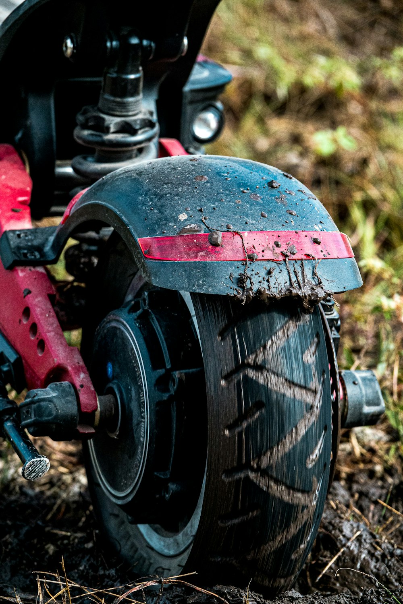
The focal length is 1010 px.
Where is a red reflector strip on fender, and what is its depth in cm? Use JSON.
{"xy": [249, 243], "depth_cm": 61.2}
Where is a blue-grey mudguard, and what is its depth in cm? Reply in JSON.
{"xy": [215, 208], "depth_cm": 62.7}
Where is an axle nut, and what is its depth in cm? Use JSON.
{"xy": [360, 398], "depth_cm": 70.6}
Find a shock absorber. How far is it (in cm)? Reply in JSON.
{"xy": [118, 116], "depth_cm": 76.8}
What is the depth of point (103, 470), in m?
0.731
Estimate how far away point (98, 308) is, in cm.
78.4
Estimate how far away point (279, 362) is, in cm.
61.4
